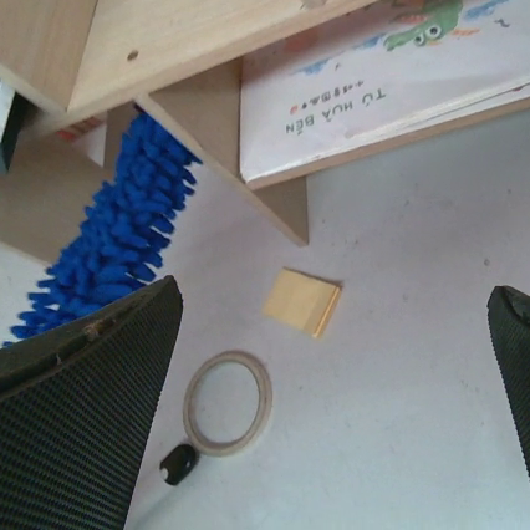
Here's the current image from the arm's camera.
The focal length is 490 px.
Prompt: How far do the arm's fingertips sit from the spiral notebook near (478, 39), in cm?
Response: 27.9 cm

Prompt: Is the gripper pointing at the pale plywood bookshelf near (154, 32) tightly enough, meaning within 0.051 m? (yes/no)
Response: no

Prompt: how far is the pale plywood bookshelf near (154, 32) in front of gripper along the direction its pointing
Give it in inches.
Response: 8.8 in

